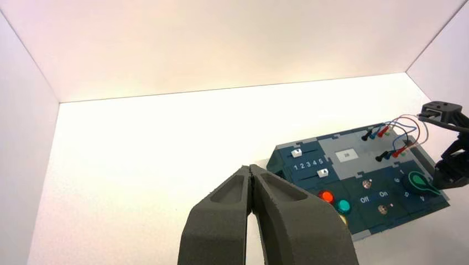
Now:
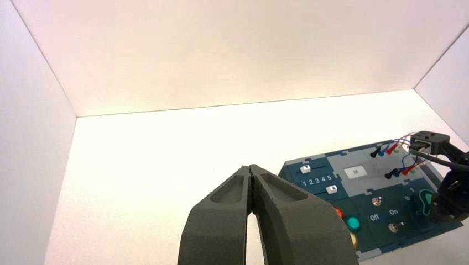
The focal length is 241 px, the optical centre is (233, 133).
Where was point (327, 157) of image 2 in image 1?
[319, 141]
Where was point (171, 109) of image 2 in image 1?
[159, 93]
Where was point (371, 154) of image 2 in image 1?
[362, 138]
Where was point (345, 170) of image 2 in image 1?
[336, 154]
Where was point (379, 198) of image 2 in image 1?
[369, 181]
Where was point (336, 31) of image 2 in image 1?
[329, 10]
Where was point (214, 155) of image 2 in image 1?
[204, 140]
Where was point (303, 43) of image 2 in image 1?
[295, 23]
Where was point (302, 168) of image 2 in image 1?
[293, 152]
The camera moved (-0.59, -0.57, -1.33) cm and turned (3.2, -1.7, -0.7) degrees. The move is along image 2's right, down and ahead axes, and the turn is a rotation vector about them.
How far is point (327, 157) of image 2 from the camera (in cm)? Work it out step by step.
Same point in image 1: (319, 141)
Lens distortion: small
With the camera's turn undone = (319, 141) rotated by (-3.2, 1.7, 0.7) degrees = (327, 156)
Disparity in y = 156 - 157 = -1 px, too small to triangulate
Estimated depth ≈ 53.9 cm
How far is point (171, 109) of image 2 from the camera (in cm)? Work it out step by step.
Same point in image 1: (159, 93)
Lens distortion: small
With the camera's turn undone = (159, 93) rotated by (-3.2, 1.7, 0.7) degrees = (168, 106)
Disparity in x = 168 - 171 = -3 px, too small to triangulate
Estimated depth ≈ 69.4 cm
